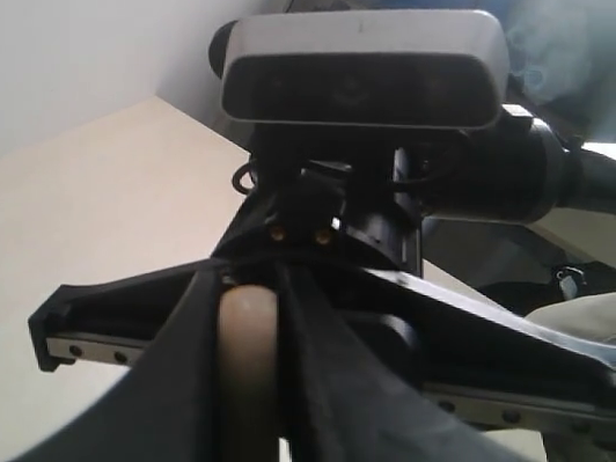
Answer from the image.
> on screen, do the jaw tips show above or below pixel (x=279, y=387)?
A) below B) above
B
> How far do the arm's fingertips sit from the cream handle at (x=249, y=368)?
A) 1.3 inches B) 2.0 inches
A
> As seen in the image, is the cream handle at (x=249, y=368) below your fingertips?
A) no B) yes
B
